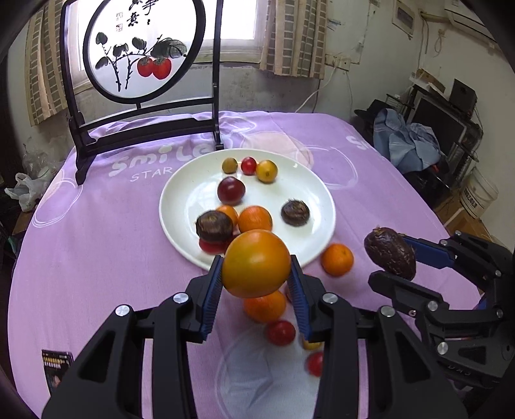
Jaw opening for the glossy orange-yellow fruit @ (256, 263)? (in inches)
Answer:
roughly 1.4 in
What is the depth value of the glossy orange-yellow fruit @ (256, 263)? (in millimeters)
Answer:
The glossy orange-yellow fruit @ (256, 263) sits about 94 mm away.
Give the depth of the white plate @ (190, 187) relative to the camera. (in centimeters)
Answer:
Its depth is about 31.0 cm.
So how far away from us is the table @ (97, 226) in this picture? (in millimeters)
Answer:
Roughly 247 mm.
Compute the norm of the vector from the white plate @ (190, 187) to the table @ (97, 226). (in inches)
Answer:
6.9 in or so.
